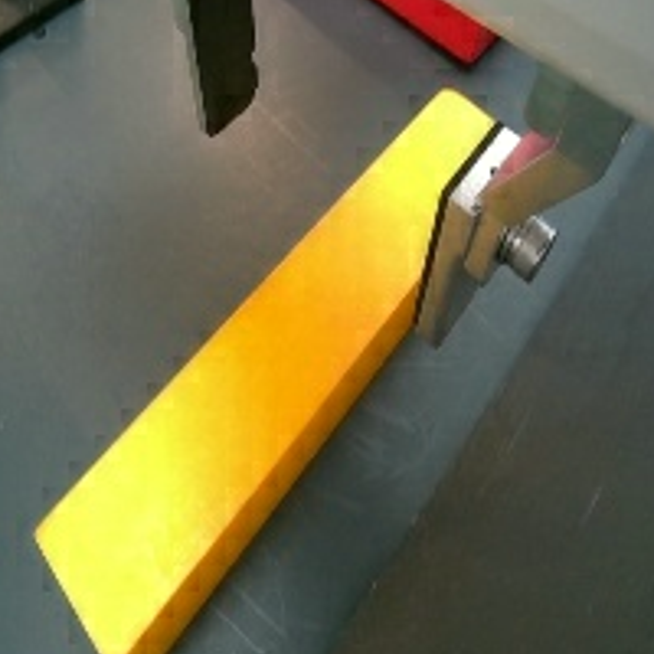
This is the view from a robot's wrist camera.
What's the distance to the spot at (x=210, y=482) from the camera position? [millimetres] 145 millimetres
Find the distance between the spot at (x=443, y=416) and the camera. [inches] 7.9 inches
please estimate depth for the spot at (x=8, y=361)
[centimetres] 19.2 centimetres
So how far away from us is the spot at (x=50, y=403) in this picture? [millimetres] 187 millimetres
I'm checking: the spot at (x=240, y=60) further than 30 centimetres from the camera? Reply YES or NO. NO
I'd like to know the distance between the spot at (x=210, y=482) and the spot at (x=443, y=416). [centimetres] 9.6 centimetres
